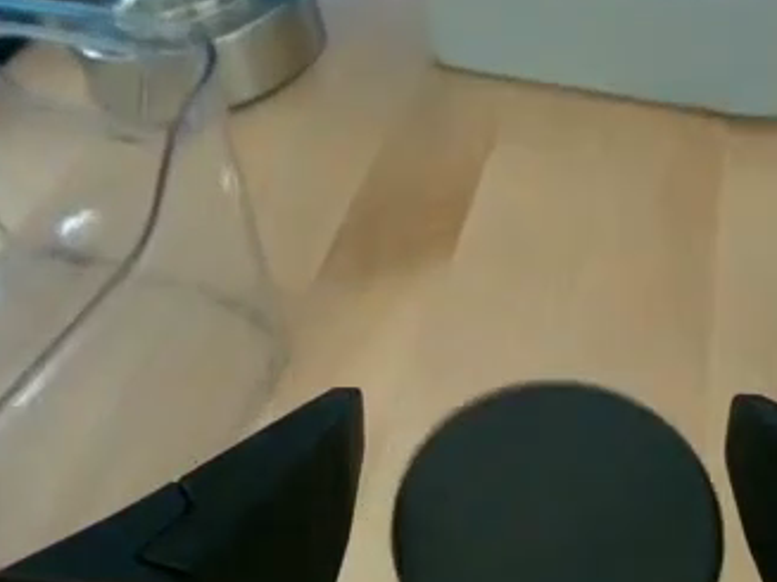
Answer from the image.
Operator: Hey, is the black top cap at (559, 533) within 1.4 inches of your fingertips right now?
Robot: Yes.
